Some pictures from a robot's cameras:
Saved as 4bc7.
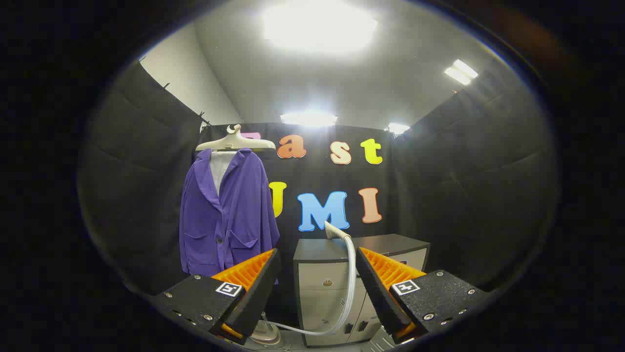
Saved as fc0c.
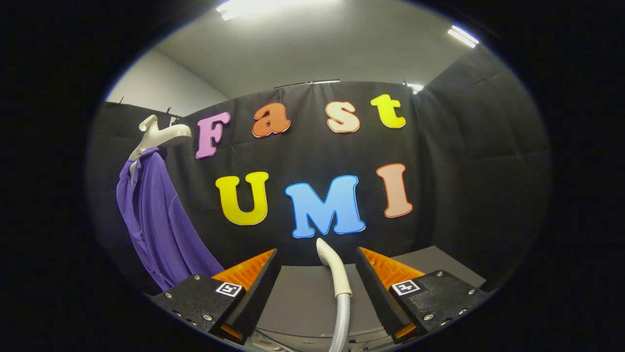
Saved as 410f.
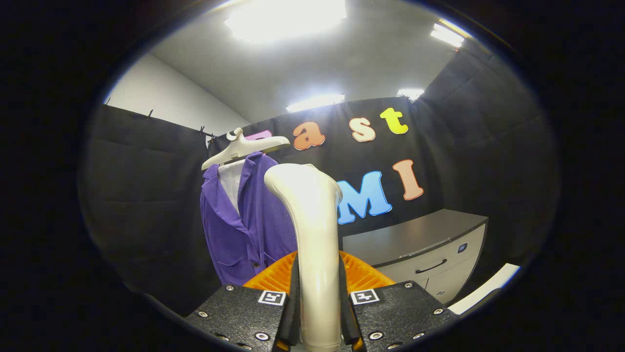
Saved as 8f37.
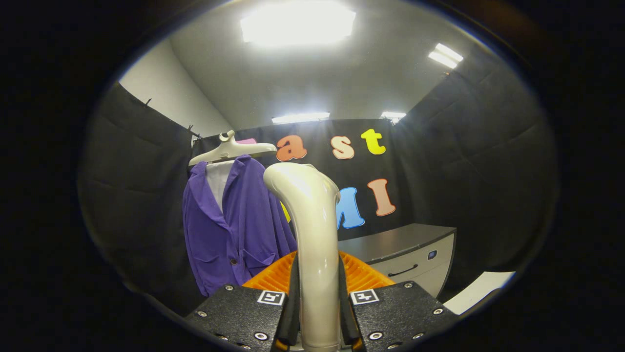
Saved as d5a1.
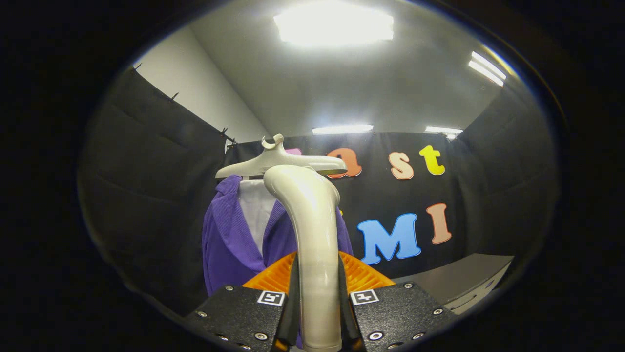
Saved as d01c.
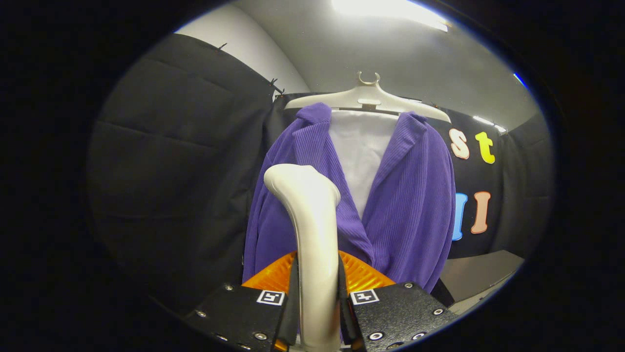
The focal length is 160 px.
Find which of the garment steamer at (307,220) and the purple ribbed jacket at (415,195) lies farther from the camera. The purple ribbed jacket
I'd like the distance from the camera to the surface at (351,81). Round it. 236 cm
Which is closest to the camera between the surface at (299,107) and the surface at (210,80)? The surface at (299,107)
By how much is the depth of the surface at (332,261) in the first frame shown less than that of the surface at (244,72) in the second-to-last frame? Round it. 116 cm
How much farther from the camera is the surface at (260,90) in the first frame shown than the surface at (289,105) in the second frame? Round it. 155 cm
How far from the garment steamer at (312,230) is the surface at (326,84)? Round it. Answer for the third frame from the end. 295 cm
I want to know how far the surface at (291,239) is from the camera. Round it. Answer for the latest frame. 23 cm
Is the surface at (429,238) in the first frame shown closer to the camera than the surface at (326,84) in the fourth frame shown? Yes
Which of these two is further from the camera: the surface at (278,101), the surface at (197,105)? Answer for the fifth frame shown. The surface at (278,101)
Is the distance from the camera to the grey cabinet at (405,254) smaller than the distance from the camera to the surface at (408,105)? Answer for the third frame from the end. Yes
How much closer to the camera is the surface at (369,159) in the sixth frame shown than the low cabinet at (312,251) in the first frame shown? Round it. 29 cm
